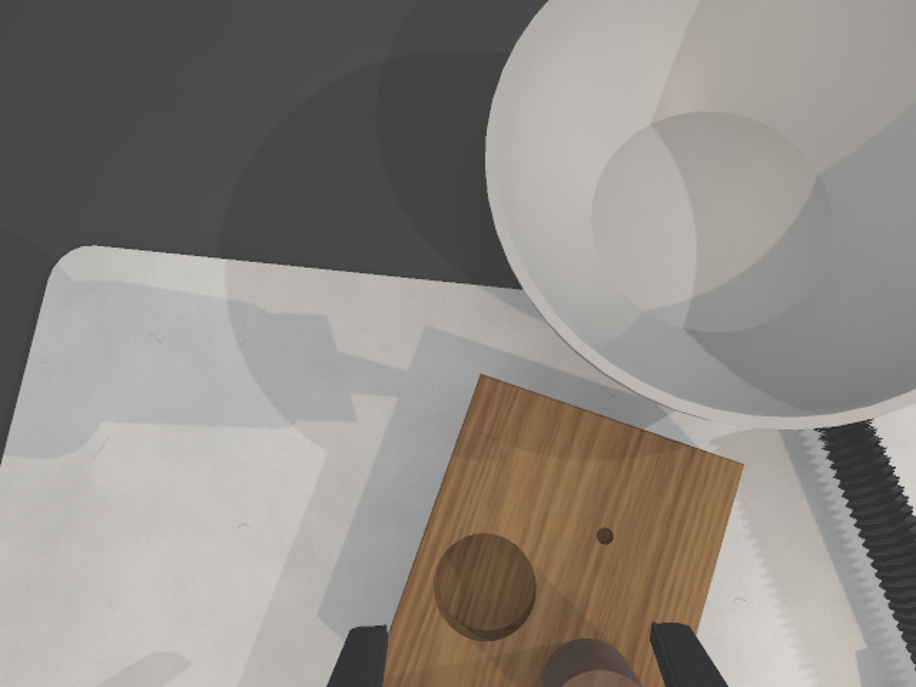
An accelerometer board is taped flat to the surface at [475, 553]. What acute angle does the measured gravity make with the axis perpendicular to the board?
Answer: 0 degrees
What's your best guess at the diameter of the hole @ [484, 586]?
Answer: 2.8 centimetres
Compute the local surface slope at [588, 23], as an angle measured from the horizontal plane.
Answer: 65 degrees
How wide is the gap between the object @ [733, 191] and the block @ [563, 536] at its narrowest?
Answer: 1.1 centimetres
